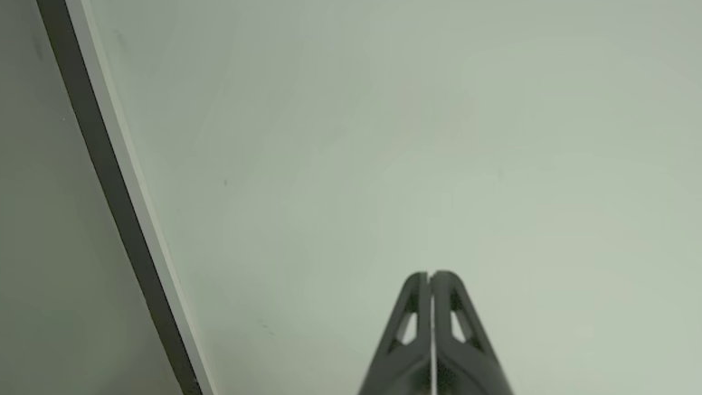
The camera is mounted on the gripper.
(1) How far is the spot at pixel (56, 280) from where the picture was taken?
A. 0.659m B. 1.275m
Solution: A
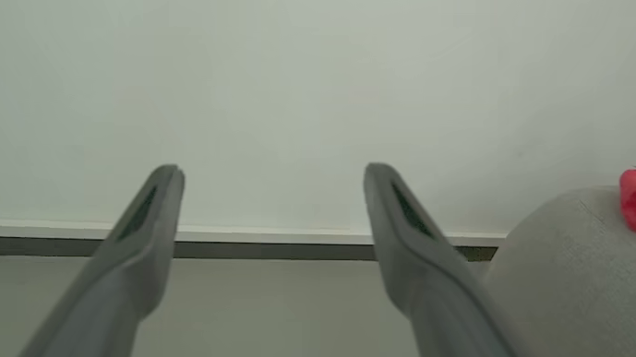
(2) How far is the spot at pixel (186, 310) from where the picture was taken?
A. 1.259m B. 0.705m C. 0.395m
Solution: B
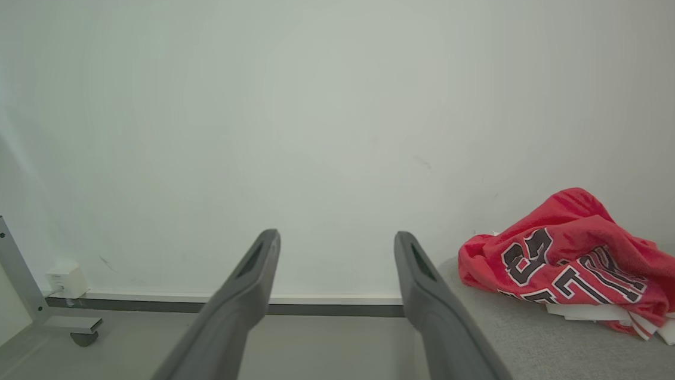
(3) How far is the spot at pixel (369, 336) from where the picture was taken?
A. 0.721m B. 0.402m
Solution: A
